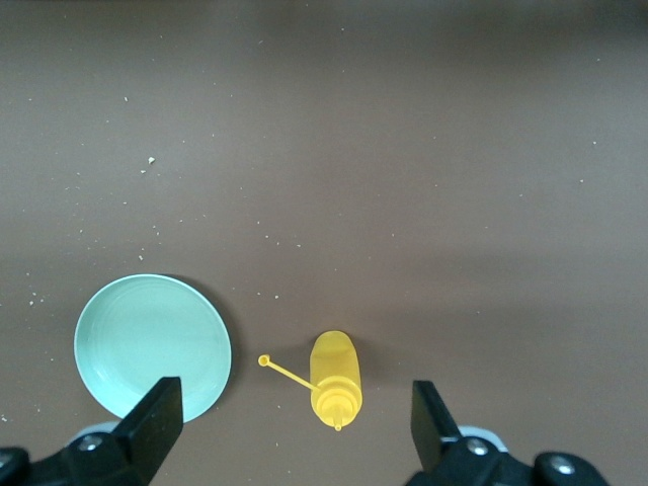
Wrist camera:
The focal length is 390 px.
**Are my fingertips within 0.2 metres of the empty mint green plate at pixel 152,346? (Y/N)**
N

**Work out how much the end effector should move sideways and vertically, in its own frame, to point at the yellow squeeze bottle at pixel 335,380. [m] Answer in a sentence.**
It's 0.021 metres right and 0.085 metres down in the gripper's frame.

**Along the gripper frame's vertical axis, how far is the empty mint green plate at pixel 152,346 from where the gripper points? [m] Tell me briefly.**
It's 0.112 metres down.

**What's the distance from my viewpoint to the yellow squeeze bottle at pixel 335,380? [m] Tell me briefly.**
Roughly 0.354 metres.

